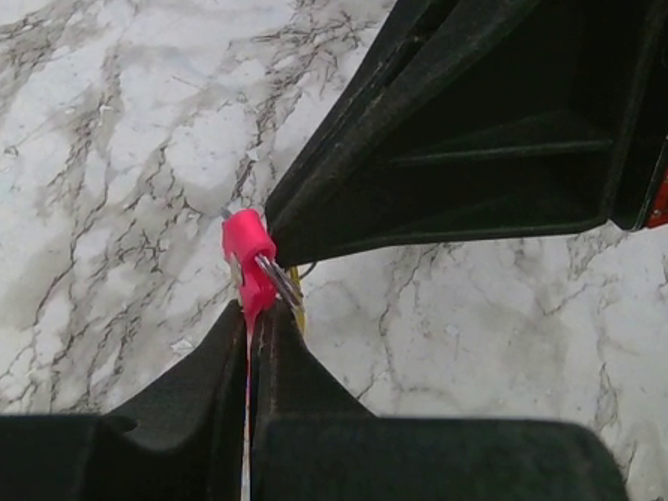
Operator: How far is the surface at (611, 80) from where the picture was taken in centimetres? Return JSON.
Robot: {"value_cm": 12.7}
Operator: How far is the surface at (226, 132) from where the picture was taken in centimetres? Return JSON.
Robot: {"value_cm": 34.5}
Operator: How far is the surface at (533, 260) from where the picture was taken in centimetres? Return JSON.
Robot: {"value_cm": 35.6}
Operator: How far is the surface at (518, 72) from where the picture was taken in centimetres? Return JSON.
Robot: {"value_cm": 13.0}
